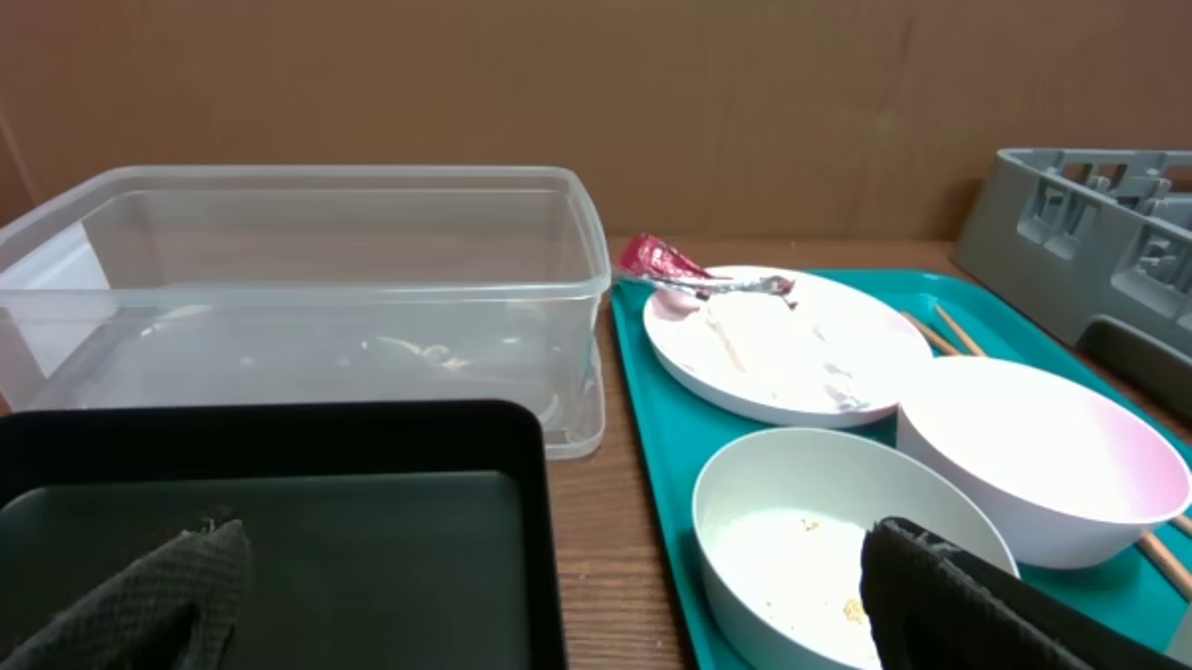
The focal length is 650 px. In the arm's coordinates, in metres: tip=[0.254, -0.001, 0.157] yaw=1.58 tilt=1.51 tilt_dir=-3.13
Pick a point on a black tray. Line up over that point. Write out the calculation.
Black tray: pixel (379, 561)
Spot straight below the gripper: below the picture
Offset right in the picture: about -0.072 m
Offset up in the picture: about 0.128 m
Picture right, in the arm's axes = (cos(yaw), sin(yaw)) = (cos(1.58), sin(1.58)) = (-0.009, 1.000)
Picture up, in the arm's axes = (-sin(yaw), cos(yaw)) = (-1.000, -0.009)
Move = offset right * picture right + offset up * picture up = -0.072 * (-0.009, 1.000) + 0.128 * (-1.000, -0.009) = (-0.127, -0.073) m
Target = tip + move = (0.254, -0.001) + (-0.127, -0.073) = (0.127, -0.074) m
Length of the move = sqrt((-0.127)^2 + (-0.073)^2) = 0.146 m
Lined up already (within 0.02 m)? 0.146 >= 0.02, so no
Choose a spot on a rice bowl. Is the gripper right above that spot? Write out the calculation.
Rice bowl: pixel (816, 542)
Spot straight below the gripper: below the picture
Offset right in the picture: about 0.125 m
Offset up in the picture: about 0.140 m
Picture right, in the arm's axes = (cos(yaw), sin(yaw)) = (cos(1.58), sin(1.58)) = (-0.009, 1.000)
Picture up, in the arm's axes = (-sin(yaw), cos(yaw)) = (-1.000, -0.009)
Move = offset right * picture right + offset up * picture up = 0.125 * (-0.009, 1.000) + 0.140 * (-1.000, -0.009) = (-0.141, 0.124) m
Target = tip + move = (0.254, -0.001) + (-0.141, 0.124) = (0.113, 0.123) m
Length of the move = sqrt((-0.141)^2 + 0.124^2) = 0.188 m
Lined up (within 0.02 m)? 0.188 >= 0.02, so no
